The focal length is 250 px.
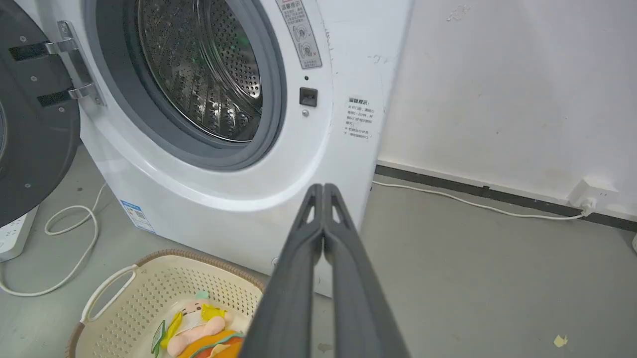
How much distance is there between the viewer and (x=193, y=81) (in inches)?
18.07

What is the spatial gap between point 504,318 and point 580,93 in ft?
2.00

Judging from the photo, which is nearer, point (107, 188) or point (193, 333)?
point (193, 333)

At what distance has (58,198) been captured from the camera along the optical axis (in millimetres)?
801

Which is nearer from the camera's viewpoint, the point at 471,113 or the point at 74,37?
the point at 74,37

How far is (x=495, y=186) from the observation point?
2.653 feet

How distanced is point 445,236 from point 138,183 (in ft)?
2.70

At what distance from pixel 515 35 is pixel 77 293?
1256 mm

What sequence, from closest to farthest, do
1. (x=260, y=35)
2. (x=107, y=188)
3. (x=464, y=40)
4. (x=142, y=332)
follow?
(x=260, y=35)
(x=142, y=332)
(x=464, y=40)
(x=107, y=188)

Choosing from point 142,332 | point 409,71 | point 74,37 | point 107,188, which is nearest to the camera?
point 74,37

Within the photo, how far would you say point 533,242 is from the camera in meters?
0.72

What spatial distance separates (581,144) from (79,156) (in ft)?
5.82

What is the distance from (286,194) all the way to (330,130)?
15.1 cm

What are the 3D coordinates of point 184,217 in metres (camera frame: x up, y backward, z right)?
(-0.092, -0.549, -0.299)

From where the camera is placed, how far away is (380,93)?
255 millimetres

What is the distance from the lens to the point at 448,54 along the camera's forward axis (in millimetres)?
663

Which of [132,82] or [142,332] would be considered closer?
[132,82]

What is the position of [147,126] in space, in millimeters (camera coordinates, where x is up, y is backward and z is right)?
(90, -437, -307)

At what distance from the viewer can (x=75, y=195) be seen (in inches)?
32.04

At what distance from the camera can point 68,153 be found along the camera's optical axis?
427 mm

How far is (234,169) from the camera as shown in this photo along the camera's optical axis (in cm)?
42.8

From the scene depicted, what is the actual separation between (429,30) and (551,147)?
500 millimetres

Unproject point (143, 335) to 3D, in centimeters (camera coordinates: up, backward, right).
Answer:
(-33.1, -48.9, -36.0)
